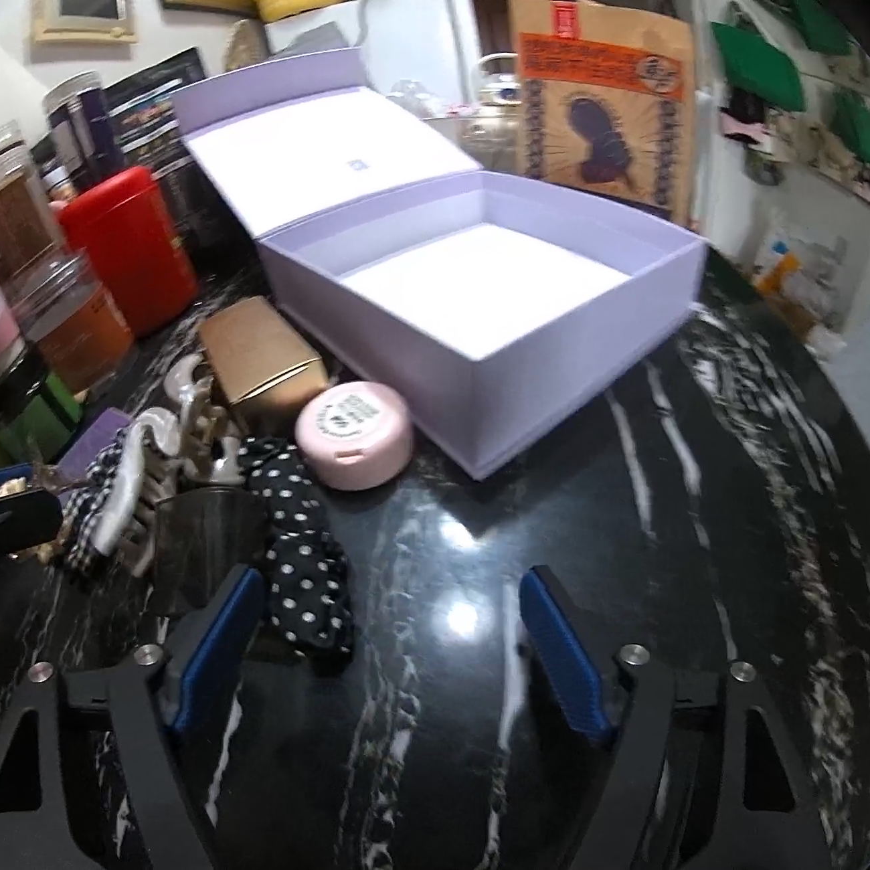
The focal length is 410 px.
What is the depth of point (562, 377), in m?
0.155
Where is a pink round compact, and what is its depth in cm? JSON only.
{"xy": [353, 433], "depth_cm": 16.1}
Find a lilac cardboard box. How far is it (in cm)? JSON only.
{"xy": [498, 300], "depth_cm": 24.2}
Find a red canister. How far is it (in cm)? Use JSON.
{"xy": [119, 221], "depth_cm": 23.4}
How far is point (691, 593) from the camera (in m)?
0.114
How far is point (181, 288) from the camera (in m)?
0.311
